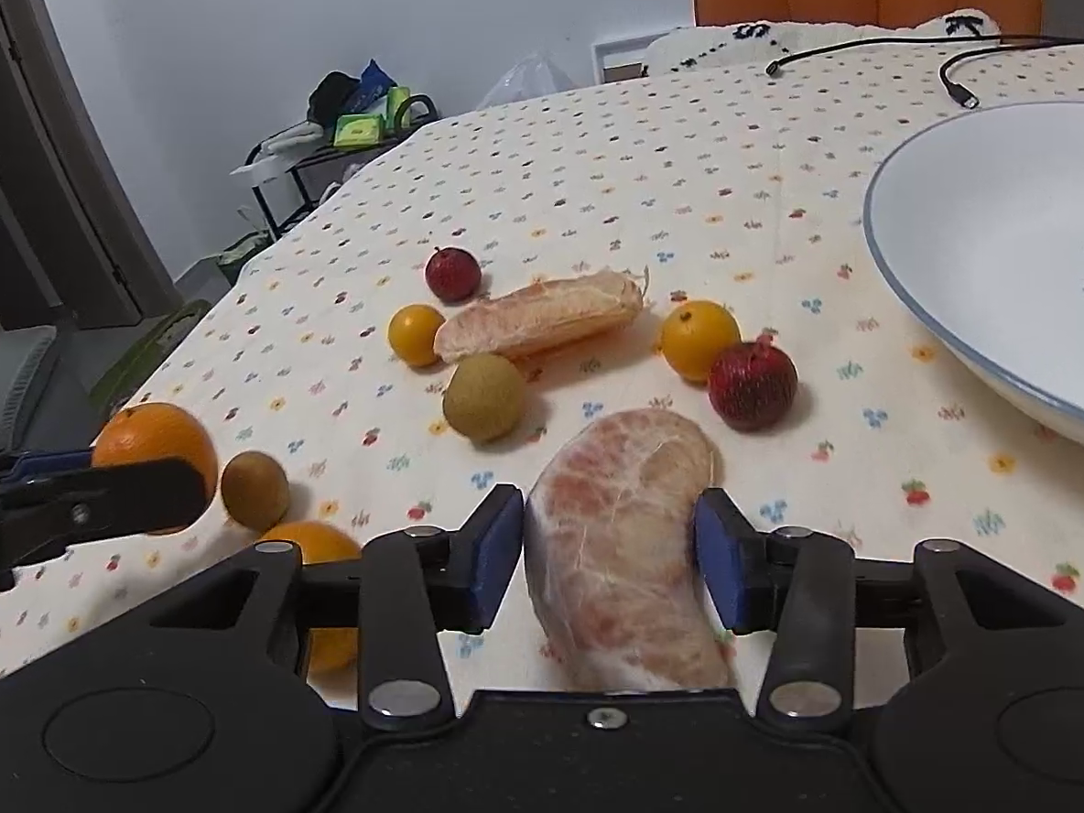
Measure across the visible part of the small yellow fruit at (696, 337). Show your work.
True size ≈ 2.5 cm
Endpoints: (670, 367), (723, 307)
Apparent size = √((723 - 670)² + (367 - 307)²) = 80 px
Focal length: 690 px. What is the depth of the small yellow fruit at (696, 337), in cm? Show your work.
Distance = focal length · true size / apparent size = 690 · 2.5 / 80 = 21.6 cm
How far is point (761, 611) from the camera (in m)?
0.095
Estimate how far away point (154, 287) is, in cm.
238.1
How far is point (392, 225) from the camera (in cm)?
40.4
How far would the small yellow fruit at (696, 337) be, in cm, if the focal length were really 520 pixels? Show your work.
Distance = focal length · true size / apparent size = 520 · 2.5 / 80 = 16.2 cm
